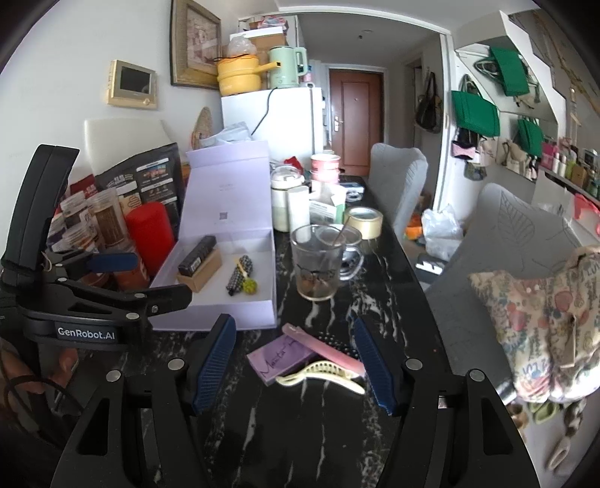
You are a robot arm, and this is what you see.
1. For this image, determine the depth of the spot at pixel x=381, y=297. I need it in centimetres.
38.9
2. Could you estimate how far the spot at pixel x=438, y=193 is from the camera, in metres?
1.713
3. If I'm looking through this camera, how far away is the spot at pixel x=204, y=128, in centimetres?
72.3
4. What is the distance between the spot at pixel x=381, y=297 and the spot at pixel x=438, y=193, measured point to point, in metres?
1.848
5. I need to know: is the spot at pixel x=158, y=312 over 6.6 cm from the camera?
Yep.
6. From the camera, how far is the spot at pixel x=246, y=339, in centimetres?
32.9
